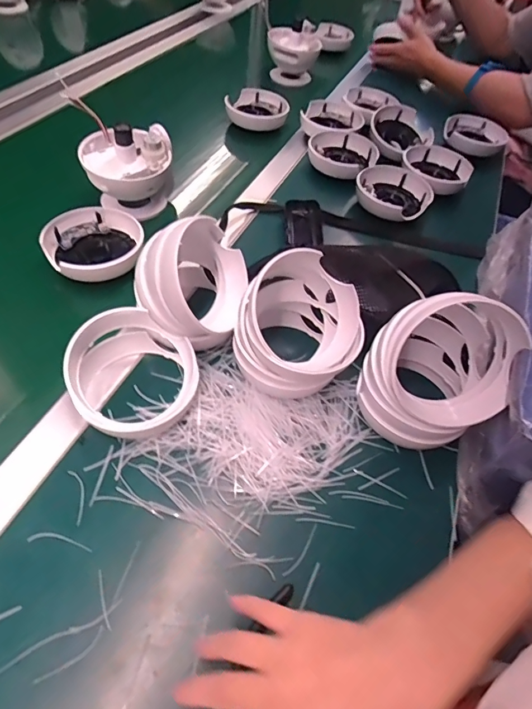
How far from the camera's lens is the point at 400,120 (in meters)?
0.83

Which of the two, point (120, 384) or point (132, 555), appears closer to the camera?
point (132, 555)

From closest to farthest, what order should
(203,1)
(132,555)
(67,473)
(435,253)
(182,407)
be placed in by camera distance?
1. (132,555)
2. (67,473)
3. (182,407)
4. (435,253)
5. (203,1)

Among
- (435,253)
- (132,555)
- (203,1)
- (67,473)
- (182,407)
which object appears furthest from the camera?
(203,1)

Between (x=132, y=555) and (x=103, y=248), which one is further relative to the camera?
(x=103, y=248)

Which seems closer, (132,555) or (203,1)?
(132,555)

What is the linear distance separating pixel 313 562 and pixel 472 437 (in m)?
0.20

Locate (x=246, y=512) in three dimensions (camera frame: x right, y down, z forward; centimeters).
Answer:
(-1.7, 13.7, 37.5)

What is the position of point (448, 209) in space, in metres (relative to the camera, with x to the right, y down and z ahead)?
(0.296, -0.235, 0.699)

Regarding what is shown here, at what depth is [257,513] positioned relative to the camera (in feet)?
1.23

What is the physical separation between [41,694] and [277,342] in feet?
1.23

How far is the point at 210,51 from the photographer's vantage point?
1295 millimetres

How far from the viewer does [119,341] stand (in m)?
0.46

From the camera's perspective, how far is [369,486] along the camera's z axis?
0.40 metres

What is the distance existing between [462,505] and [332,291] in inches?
9.51

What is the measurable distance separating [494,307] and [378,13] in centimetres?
213.6

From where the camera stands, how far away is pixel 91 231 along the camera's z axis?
55.9 cm

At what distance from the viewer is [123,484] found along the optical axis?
1.241ft

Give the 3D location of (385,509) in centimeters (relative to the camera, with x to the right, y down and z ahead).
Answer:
(10.8, 14.0, 39.0)

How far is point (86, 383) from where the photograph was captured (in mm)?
441

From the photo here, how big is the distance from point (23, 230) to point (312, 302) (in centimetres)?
48.1

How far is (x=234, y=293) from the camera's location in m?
0.49

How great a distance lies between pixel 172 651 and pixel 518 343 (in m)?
0.37
